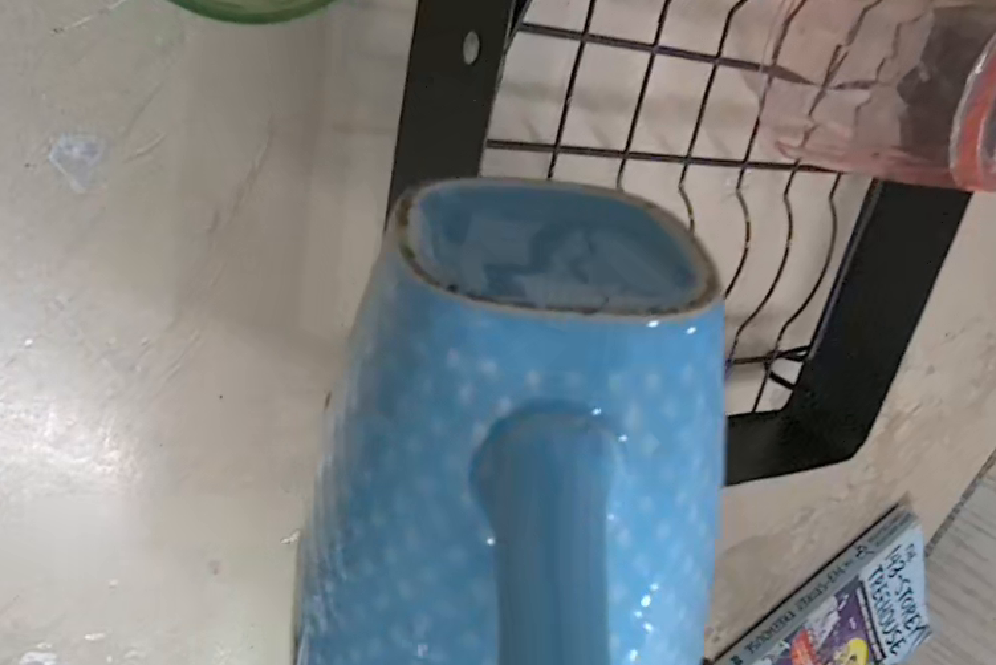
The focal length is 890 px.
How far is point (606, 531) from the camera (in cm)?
11.6
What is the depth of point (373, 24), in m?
0.300
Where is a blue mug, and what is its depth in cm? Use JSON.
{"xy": [507, 548], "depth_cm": 11.3}
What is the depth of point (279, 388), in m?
0.343
